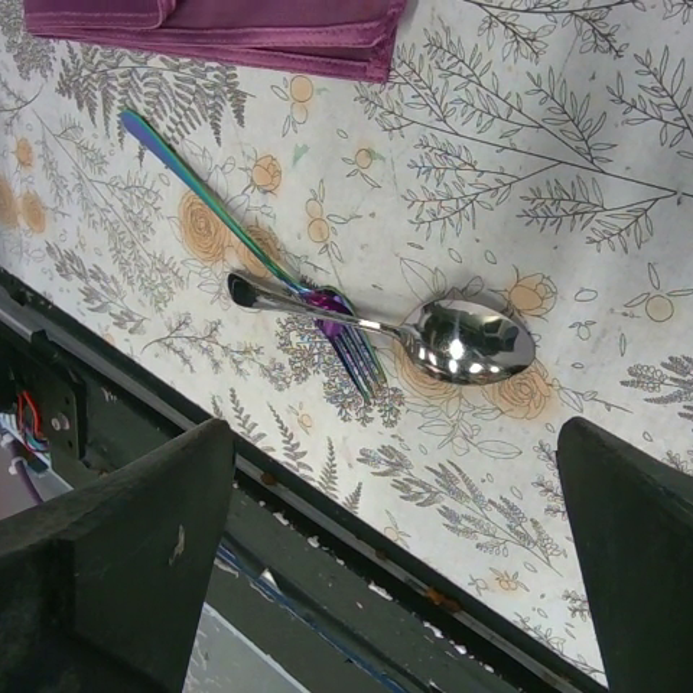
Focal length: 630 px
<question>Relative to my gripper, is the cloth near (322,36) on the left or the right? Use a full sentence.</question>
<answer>To line up with the cloth near (322,36), the gripper must shift left.</answer>
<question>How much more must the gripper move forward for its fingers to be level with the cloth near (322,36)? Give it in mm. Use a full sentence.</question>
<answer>Along where the gripper points, the separation between its tips and the cloth near (322,36) is 177 mm.</answer>
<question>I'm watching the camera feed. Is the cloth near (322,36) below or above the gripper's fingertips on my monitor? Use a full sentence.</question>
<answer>The cloth near (322,36) appears above the gripper's fingertips in the photo.</answer>
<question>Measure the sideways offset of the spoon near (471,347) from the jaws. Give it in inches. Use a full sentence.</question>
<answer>Seen from the wrist camera, the spoon near (471,347) is offset from the fingertips by 1.2 in to the right.</answer>
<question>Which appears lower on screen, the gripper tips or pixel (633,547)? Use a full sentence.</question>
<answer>Pixel (633,547) is lower in the photo.</answer>
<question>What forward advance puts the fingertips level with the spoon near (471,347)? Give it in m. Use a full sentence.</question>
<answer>The gripper's remaining advance to be level with the spoon near (471,347) is 0.082 m.</answer>
